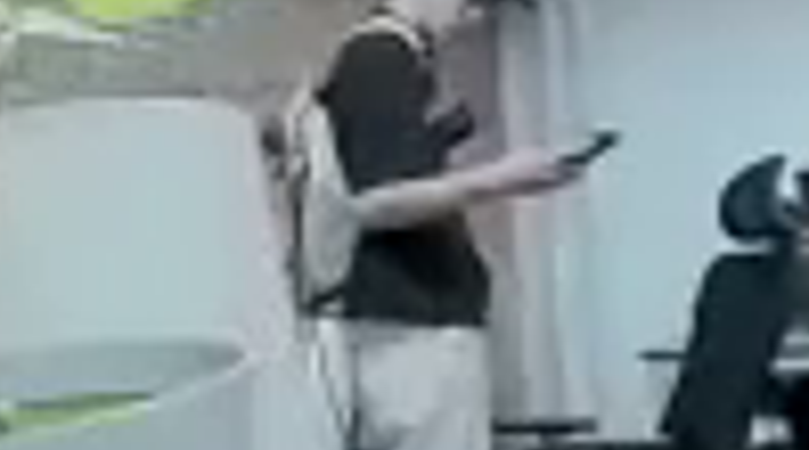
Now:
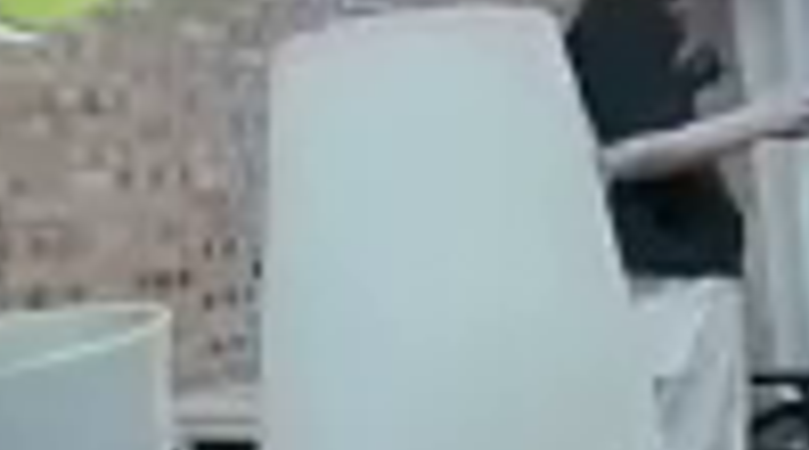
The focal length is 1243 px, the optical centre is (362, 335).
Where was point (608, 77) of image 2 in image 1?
[361, 129]
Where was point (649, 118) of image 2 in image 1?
[399, 169]
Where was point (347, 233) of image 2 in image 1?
[48, 304]
